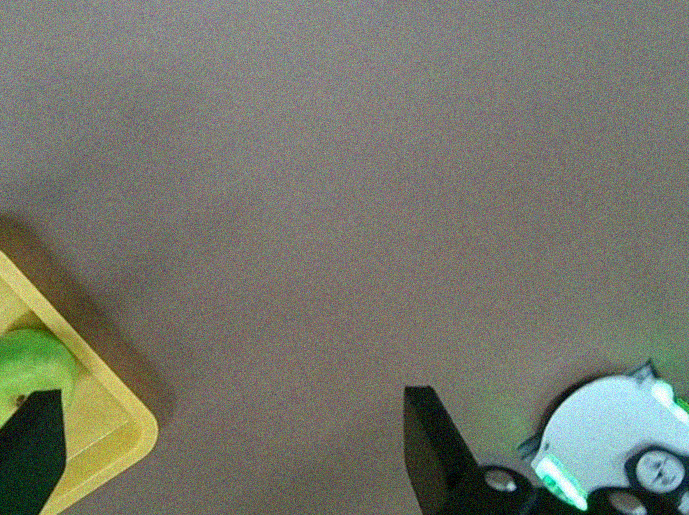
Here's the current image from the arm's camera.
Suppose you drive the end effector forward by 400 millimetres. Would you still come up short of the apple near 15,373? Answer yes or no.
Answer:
no
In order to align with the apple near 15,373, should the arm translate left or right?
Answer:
left
